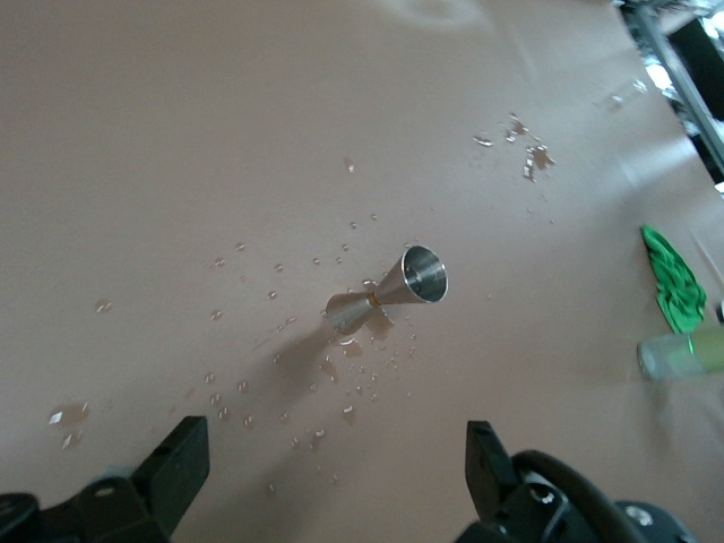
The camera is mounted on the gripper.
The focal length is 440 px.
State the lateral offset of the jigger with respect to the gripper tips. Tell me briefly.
Something like 49 mm to the right.
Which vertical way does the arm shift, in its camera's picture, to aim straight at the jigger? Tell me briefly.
It has to go up to point at the jigger.
